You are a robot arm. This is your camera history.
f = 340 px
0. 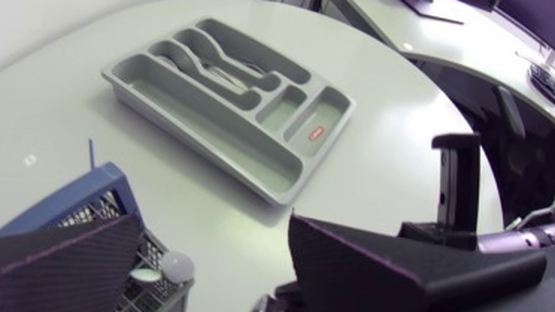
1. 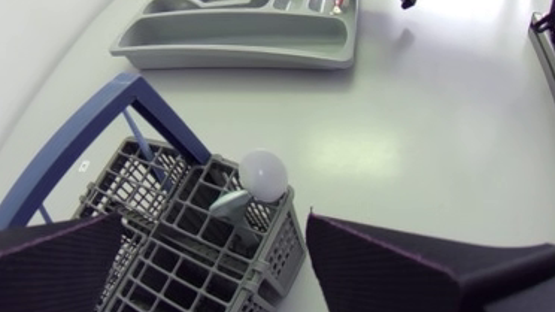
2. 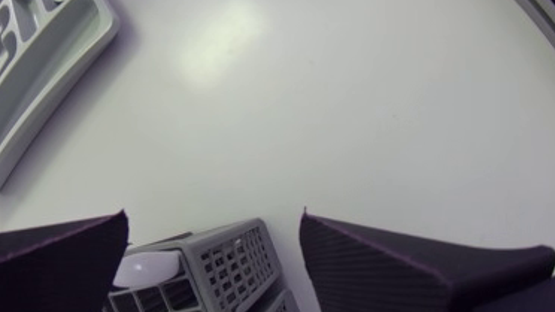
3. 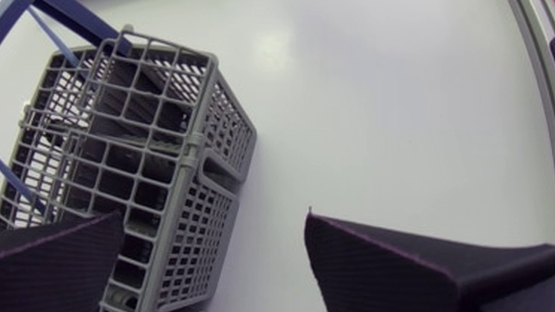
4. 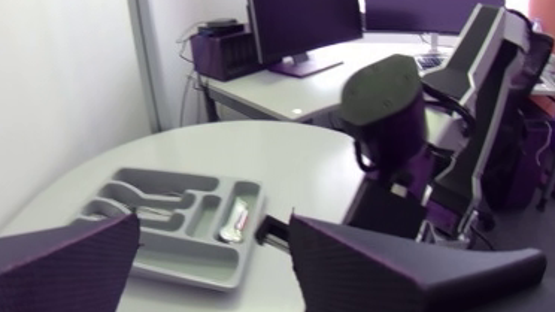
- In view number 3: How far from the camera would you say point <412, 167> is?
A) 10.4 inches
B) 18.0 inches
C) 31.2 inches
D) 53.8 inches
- A)
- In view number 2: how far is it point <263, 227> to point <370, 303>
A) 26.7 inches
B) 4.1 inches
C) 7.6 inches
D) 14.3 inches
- C)
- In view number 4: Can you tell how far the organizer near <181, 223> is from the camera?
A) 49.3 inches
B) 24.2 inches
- B)
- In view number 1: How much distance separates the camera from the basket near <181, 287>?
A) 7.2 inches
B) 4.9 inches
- A)
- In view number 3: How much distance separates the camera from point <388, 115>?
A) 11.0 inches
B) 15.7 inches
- A)
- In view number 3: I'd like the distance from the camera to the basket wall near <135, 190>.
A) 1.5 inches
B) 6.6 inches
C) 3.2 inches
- B)
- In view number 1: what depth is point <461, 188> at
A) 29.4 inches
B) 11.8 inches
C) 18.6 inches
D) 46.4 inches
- B)
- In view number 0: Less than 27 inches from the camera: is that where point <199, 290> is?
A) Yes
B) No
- A)
